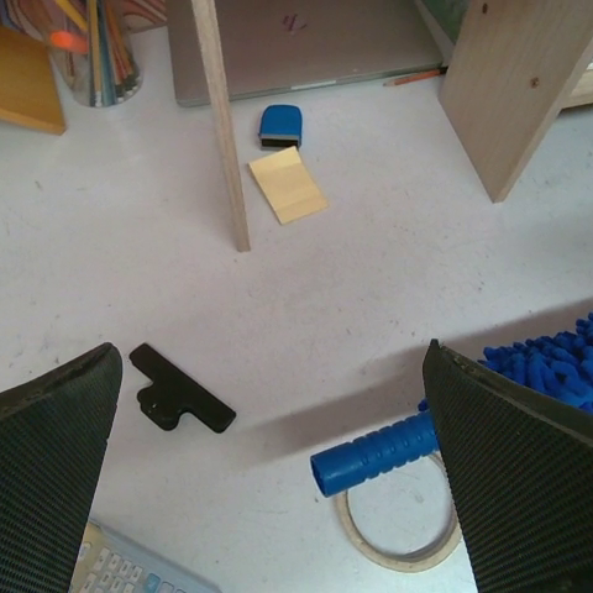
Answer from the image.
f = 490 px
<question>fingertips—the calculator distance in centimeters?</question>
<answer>26.2</answer>
